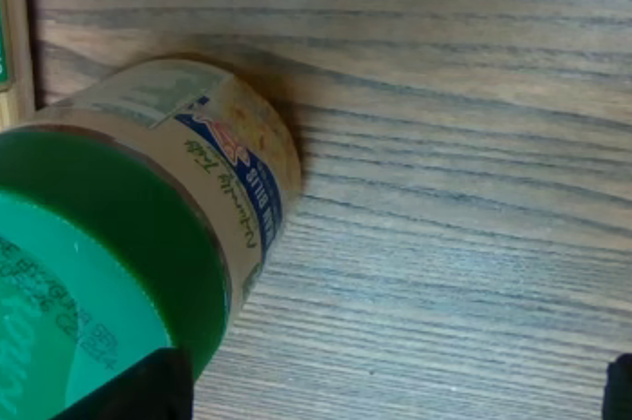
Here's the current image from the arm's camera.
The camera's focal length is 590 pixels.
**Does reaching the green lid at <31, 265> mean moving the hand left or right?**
left

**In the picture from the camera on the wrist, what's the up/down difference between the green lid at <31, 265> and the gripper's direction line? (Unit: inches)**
0.6 up

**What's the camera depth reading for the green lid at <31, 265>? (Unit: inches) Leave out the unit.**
3.9

